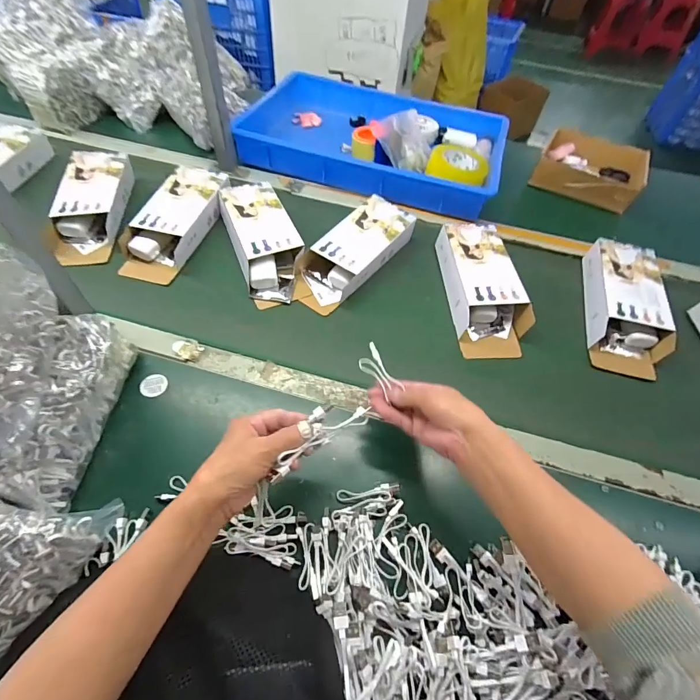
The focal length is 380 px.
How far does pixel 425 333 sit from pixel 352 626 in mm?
447

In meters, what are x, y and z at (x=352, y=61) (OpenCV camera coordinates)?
(0.010, -1.139, 1.521)

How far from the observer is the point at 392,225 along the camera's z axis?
0.667 m

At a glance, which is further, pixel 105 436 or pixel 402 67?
pixel 402 67

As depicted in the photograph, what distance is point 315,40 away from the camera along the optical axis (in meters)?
1.510

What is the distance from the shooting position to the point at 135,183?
758 mm

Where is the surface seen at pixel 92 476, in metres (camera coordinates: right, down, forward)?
(-0.303, 0.150, 0.436)

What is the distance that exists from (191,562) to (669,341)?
0.694 meters

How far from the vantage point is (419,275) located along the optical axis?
687 mm

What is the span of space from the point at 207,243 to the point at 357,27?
4.287ft

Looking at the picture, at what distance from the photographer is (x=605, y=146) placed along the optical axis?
0.885 meters

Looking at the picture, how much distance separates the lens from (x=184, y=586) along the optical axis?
0.968 ft

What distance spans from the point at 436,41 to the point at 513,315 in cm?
189.1

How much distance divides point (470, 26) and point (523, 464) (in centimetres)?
246.0

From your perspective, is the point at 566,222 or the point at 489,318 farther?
the point at 566,222

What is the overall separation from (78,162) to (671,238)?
139.7 cm

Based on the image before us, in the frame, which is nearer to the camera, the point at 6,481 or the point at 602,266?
the point at 6,481

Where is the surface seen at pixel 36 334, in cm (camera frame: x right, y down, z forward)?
(-33.5, -1.6, 40.0)

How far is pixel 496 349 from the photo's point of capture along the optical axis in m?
0.589

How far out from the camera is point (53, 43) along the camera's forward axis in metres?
0.807

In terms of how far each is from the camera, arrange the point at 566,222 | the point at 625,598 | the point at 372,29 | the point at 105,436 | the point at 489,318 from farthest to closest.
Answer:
the point at 372,29 → the point at 566,222 → the point at 489,318 → the point at 105,436 → the point at 625,598

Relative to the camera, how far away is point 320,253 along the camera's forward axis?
62.1 cm

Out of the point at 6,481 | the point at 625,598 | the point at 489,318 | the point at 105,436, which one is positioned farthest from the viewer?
the point at 489,318
